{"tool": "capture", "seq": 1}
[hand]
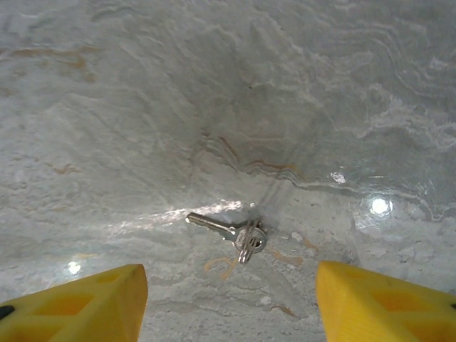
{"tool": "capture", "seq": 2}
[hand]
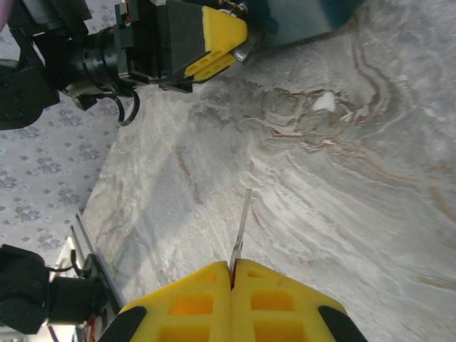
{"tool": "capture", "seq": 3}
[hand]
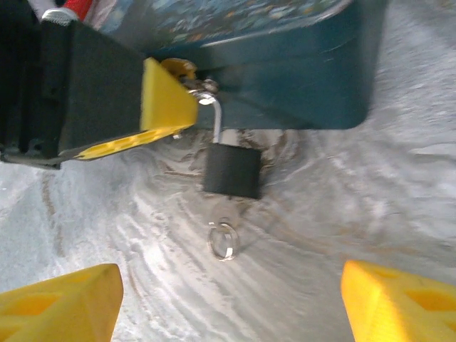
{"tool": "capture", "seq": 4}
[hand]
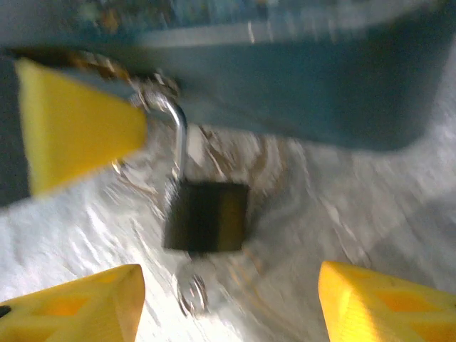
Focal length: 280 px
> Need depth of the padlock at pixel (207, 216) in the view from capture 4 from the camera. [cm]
9.8 centimetres
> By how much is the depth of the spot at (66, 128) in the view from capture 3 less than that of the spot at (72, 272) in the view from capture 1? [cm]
4.9 centimetres
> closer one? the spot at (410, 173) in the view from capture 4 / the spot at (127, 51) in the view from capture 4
the spot at (127, 51) in the view from capture 4
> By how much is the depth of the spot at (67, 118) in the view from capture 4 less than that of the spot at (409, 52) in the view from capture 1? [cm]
3.2 centimetres
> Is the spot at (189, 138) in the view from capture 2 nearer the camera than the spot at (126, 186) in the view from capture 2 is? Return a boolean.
true
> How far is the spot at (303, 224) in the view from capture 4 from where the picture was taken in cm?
10.5 centimetres
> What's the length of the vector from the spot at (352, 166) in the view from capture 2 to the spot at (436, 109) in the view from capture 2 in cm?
5.8 centimetres
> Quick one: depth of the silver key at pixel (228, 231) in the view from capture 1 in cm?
13.4 centimetres
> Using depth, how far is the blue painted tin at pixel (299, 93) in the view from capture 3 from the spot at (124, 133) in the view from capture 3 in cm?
8.6 centimetres
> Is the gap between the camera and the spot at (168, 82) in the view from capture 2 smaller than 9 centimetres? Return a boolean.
false
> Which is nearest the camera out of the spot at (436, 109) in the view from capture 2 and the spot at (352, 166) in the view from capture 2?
the spot at (436, 109) in the view from capture 2
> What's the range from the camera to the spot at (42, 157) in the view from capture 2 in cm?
59.5 centimetres
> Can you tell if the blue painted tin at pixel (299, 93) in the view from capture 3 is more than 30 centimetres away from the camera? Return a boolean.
false
